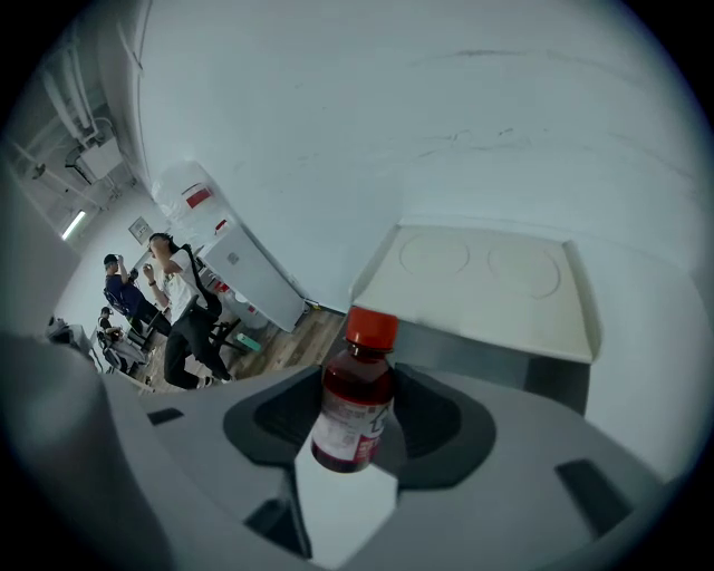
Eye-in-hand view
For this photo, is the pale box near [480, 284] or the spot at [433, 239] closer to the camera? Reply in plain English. The pale box near [480, 284] is closer to the camera.
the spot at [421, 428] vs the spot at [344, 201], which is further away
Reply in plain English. The spot at [344, 201], I'd say.
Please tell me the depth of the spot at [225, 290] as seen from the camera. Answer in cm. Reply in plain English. 106.0 cm or so.
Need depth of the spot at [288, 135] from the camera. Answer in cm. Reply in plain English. Its depth is about 32.0 cm.
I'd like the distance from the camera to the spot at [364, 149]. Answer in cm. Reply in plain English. Maybe 29.0 cm.
